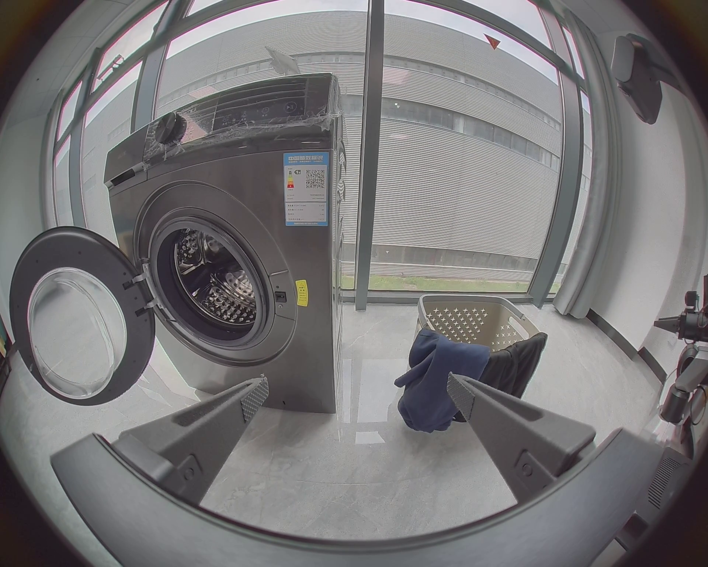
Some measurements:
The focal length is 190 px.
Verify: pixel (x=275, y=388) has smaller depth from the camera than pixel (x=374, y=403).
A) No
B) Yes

B

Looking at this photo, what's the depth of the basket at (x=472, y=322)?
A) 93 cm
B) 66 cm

B

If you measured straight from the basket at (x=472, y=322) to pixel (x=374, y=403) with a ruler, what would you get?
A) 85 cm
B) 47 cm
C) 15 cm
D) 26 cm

B

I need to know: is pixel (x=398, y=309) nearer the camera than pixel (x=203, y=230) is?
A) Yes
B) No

B

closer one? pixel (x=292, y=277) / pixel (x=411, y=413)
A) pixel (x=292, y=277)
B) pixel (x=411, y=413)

A

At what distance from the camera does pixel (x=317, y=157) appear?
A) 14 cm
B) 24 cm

B

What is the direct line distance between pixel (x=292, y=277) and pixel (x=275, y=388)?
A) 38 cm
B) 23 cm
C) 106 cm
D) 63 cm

A

